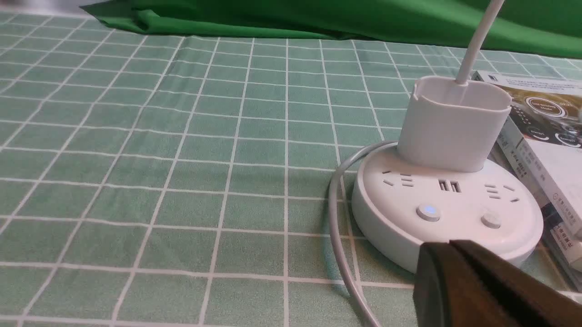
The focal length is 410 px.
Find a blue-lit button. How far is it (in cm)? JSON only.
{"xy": [427, 211], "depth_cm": 28.6}
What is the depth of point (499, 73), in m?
0.591
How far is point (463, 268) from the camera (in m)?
0.101
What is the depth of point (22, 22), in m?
0.623
